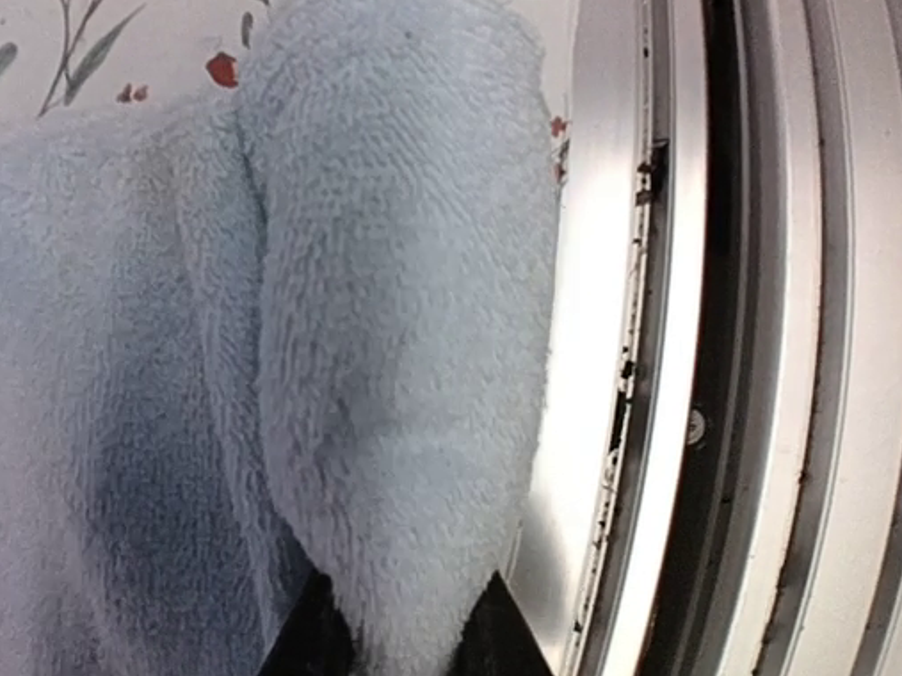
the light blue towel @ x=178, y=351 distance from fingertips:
57 mm.
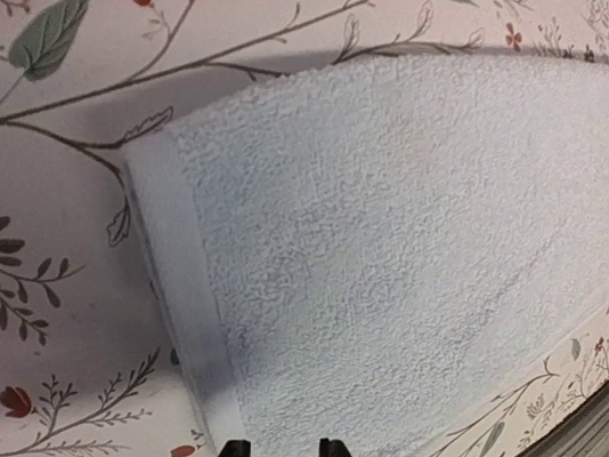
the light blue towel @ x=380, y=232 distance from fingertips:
77 mm.
